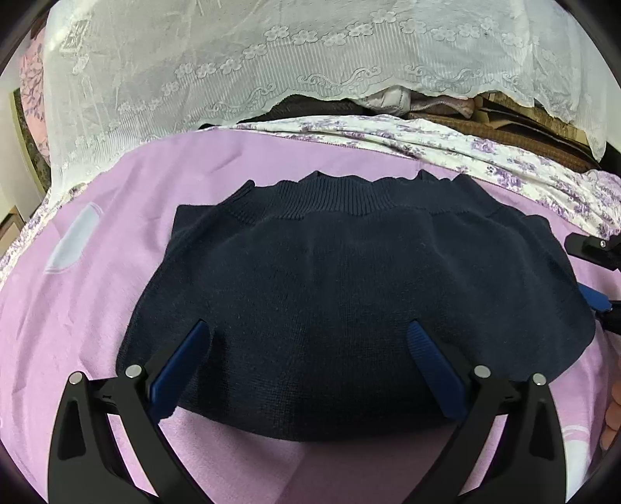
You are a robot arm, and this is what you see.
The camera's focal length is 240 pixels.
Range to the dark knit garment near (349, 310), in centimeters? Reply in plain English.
The camera is separated from the dark knit garment near (349, 310) by 12.9 cm.
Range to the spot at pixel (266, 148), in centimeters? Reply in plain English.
The camera is separated from the spot at pixel (266, 148) by 31.6 cm.
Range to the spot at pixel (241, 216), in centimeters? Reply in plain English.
The camera is separated from the spot at pixel (241, 216) by 20.3 cm.
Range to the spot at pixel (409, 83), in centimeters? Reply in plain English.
The camera is separated from the spot at pixel (409, 83) by 35.5 cm.
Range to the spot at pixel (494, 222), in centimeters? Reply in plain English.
The camera is separated from the spot at pixel (494, 222) by 16.6 cm.
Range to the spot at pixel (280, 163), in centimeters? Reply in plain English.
The camera is separated from the spot at pixel (280, 163) by 28.3 cm.
